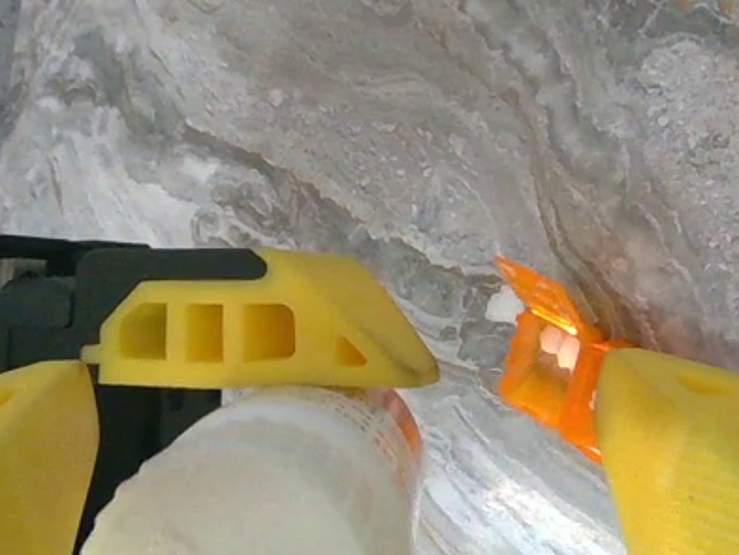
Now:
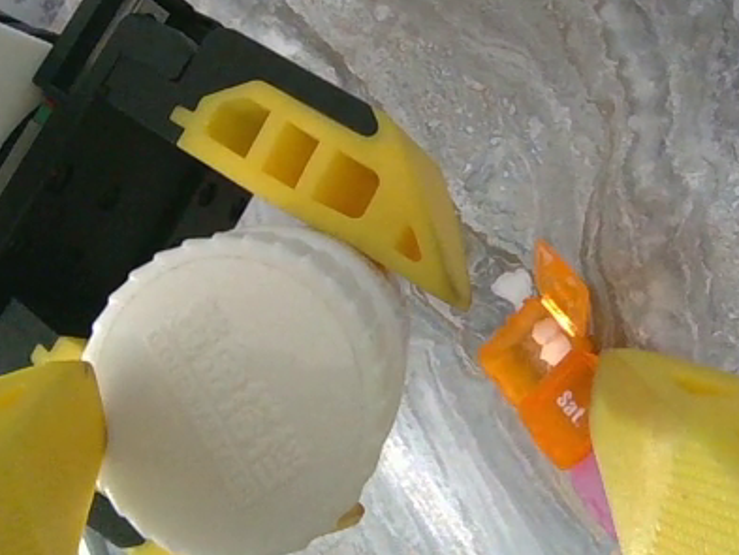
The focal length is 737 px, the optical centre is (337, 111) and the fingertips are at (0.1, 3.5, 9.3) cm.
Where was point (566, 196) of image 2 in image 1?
[514, 196]
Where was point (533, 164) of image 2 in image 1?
[470, 180]
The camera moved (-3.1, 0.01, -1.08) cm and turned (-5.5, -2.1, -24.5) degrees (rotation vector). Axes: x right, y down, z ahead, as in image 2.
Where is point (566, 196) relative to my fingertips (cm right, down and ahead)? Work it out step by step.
Same point in image 1: (514, 196)
Lens distortion: small
With the camera's turn undone = (514, 196) rotated by (5.5, 2.1, 24.5) degrees = (503, 198)
Parallax in x = 503 - 566 = -63 px
Pixels from centre = 503 - 337 = 166 px
Depth = (focal length * move right - pixels from centre * move ahead) / parallax = (737 * (-3.1) - 166 * (-1.08)) / (-63) = (-2284.7 - (-179.28)) / (-63) = -2105.42 / (-63) = 33.4 cm
Right of the camera = (x - centre x) * depth / focal length = (566 - 337) * 33.4 / 737 = 10.4 cm
Down from the camera = (y - centre y) * depth / focal length = (196 - 111) * 33.4 / 737 = 3.9 cm
From the fingertips = (right, down, depth) - fingertips = (10.4, 3.9, 33.4) - (0.1, 3.5, 9.3) = (10.3, 0.4, 24.1) cm
If I closed now, would that point be between the fingertips? no
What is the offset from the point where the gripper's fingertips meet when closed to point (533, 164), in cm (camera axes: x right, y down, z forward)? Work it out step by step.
Same point in image 1: (470, 180)
Lens distortion: small
With the camera's turn undone = (470, 180) rotated by (5.5, 2.1, 24.5) degrees = (470, 166)
Parallax in x = 470 - 533 = -63 px
Pixels from centre = 470 - 337 = 133 px
Depth = (focal length * move right - pixels from centre * move ahead) / parallax = (737 * (-3.1) - 133 * (-1.08)) / (-63) = (-2284.7 - (-143.64)) / (-63) = -2141.06 / (-63) = 34.0 cm
Right of the camera = (x - centre x) * depth / focal length = (533 - 337) * 34.0 / 737 = 9.0 cm
Down from the camera = (y - centre y) * depth / focal length = (164 - 111) * 34.0 / 737 = 2.4 cm
From the fingertips = (right, down, depth) - fingertips = (9.0, 2.4, 34.0) - (0.1, 3.5, 9.3) = (8.9, -1.1, 24.7) cm
If I closed now, would that point be between the fingertips? no
